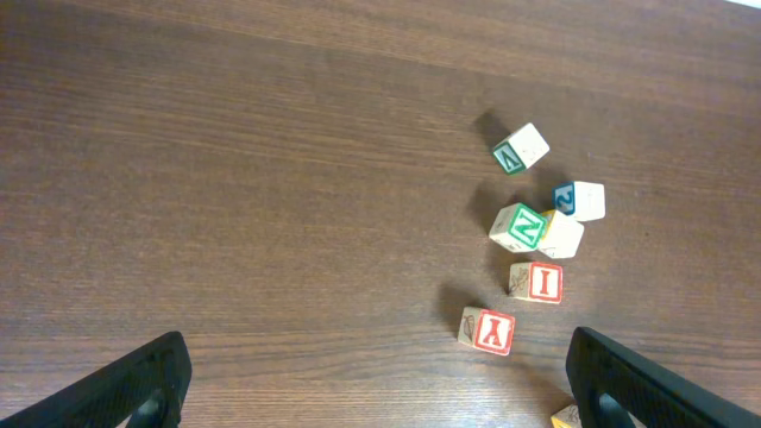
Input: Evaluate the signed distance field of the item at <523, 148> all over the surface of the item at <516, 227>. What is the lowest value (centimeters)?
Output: 3
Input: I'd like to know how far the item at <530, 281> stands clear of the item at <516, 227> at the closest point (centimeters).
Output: 1
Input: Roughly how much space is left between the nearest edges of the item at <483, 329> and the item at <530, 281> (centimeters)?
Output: 2
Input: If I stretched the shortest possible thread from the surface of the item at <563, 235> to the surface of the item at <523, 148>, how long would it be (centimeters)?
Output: 4
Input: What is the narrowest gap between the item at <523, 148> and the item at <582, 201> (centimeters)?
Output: 3
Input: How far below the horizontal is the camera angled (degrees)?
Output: 74
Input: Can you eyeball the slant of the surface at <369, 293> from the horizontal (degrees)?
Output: 0
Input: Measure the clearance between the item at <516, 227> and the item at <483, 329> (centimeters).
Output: 6
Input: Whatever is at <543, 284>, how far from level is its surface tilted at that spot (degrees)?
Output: 1
